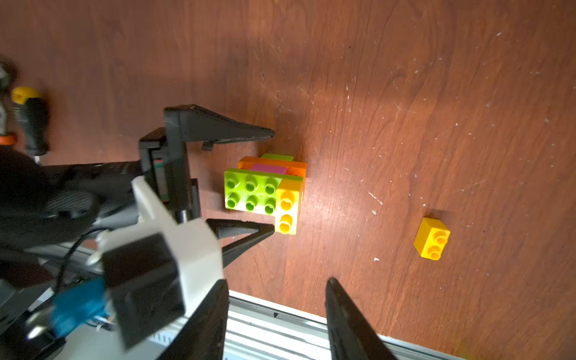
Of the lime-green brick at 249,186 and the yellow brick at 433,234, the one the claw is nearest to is the lime-green brick.
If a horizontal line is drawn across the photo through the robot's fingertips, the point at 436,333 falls below it.
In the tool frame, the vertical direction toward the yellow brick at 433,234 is down.
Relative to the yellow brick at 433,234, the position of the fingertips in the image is lower.
